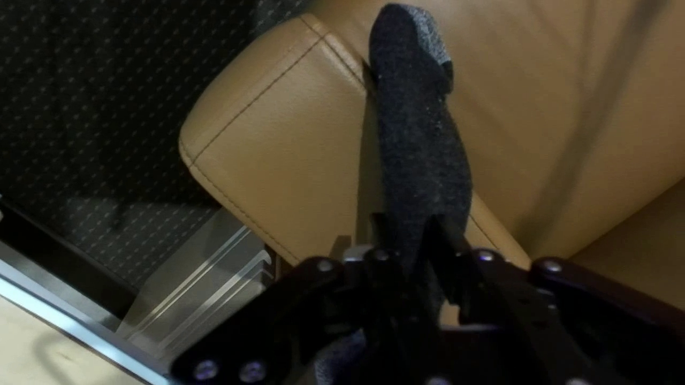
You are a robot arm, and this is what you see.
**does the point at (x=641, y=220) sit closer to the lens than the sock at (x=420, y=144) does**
no

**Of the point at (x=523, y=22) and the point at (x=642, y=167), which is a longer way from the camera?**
the point at (x=642, y=167)

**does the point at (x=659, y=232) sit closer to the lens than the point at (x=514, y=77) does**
no

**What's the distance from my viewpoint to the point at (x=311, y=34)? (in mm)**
208mm

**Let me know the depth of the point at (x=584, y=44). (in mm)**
394mm

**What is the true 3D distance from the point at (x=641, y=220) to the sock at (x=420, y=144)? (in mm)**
517mm

